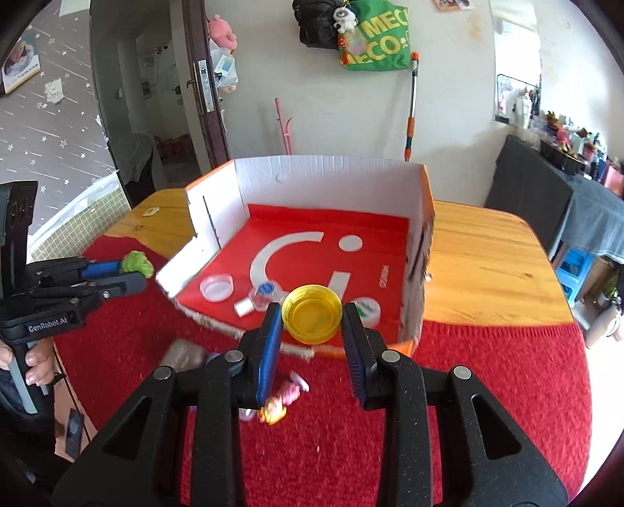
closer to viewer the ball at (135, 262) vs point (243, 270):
The ball at (135, 262)
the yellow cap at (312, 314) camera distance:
4.8 in
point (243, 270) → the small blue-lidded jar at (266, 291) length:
2.9 in
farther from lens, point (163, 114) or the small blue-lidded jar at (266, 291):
Point (163, 114)
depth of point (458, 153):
40.7 in
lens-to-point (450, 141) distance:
39.9 in
